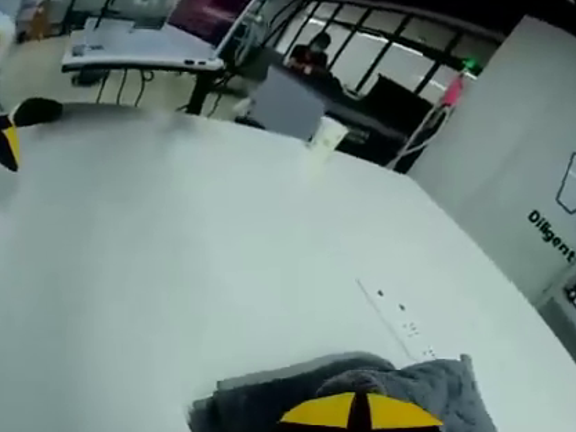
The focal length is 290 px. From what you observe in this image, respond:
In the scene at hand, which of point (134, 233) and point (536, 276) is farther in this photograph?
point (536, 276)

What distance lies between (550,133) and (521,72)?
61.8 cm

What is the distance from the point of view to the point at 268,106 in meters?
2.60

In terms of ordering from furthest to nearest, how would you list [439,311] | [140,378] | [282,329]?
[439,311] → [282,329] → [140,378]

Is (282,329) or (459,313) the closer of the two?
(282,329)

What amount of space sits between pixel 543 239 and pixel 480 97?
4.477ft

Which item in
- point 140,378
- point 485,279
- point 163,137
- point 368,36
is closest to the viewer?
point 140,378

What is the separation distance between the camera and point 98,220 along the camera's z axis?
0.840 ft

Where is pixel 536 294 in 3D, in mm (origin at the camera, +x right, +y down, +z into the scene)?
(1956, 570, 1641)

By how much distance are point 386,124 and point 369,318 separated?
235.9 centimetres

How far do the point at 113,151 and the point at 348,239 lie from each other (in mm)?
377

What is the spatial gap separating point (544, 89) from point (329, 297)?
270.9cm

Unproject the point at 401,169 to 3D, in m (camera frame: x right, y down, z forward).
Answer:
(1.067, -0.477, 2.651)

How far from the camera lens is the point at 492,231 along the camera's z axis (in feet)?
6.62

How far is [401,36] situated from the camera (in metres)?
3.59

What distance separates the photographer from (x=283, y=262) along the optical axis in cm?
32.5

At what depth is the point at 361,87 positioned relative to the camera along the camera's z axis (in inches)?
164.41

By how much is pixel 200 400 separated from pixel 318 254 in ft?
0.78

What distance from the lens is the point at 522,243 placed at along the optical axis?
1809 mm

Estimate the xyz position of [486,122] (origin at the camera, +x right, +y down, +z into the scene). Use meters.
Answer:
(1.641, -0.894, 2.014)

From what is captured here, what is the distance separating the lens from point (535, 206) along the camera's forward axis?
1740 millimetres

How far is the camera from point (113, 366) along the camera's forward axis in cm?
15.6

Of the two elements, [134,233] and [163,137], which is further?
[163,137]
